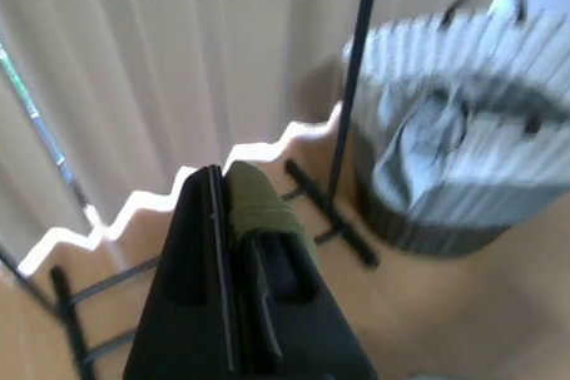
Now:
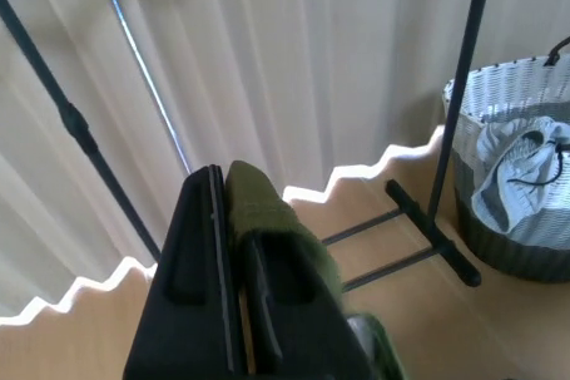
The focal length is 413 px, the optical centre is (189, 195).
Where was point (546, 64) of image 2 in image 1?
[439, 29]
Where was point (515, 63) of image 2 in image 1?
[412, 25]
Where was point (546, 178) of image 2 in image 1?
[449, 145]
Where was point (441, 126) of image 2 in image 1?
[340, 102]
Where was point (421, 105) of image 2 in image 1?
[320, 78]
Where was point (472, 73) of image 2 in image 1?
[371, 34]
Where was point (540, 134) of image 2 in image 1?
[445, 94]
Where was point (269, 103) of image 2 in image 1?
[151, 63]
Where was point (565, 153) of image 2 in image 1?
[468, 116]
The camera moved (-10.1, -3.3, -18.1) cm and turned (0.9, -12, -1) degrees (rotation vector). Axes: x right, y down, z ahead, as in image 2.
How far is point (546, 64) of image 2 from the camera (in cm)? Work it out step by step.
Same point in image 1: (439, 29)
Lens distortion: small
With the camera's turn undone = (439, 29) rotated by (-0.9, 12, 1) degrees = (578, 14)
Shift in y = 14 - 64 = -50 px
Pixels from centre = 14 - 195 = -181 px
Depth = (focal length * move down - pixels from centre * move ahead) / shift = (413 * (-3.3) - (-181) * (-18.1)) / (-50) = (-1362.9 - 3276.1) / (-50) = -4639 / (-50) = 92.8 cm
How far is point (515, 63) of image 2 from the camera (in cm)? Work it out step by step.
Same point in image 1: (412, 25)
Lens distortion: small
With the camera's turn undone = (412, 25) rotated by (-0.9, 12, 1) degrees = (541, 12)
Shift in y = 12 - 63 = -51 px
Pixels from centre = 12 - 195 = -183 px
Depth = (focal length * move down - pixels from centre * move ahead) / shift = (413 * (-3.3) - (-183) * (-18.1)) / (-51) = (-1362.9 - 3312.3) / (-51) = -4675.2 / (-51) = 91.7 cm
